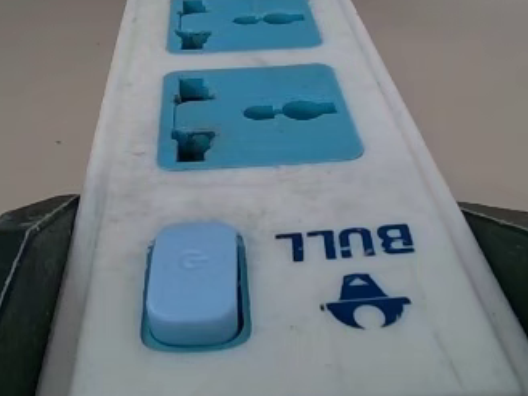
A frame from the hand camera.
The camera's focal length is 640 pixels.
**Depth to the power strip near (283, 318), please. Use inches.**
Close to 2.8 in.

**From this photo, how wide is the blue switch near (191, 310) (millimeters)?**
That'd be about 11 mm.

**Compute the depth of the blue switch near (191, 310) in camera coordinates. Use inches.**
The blue switch near (191, 310) sits about 2.7 in away.

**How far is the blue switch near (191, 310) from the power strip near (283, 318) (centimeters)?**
1.1 cm

